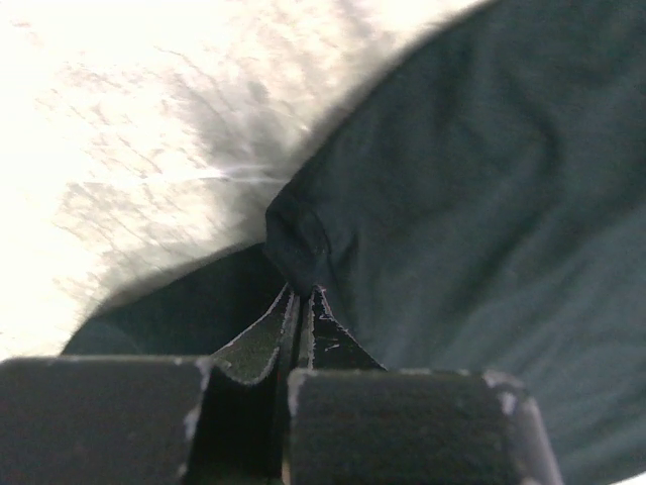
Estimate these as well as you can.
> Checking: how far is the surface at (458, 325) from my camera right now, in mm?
213 mm
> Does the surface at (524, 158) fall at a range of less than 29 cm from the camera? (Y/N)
Y
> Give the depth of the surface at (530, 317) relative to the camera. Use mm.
225 mm
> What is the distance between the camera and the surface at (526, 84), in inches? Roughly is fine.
6 in
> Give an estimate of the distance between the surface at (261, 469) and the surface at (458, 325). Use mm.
169 mm
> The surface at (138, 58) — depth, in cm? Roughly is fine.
11 cm
